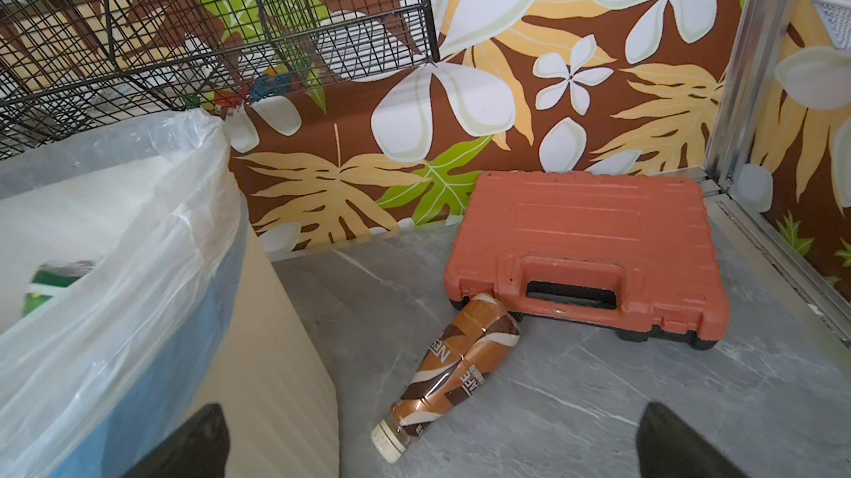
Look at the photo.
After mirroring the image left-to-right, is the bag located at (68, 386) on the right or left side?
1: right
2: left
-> 1
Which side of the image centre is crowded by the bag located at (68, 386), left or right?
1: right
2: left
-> 2
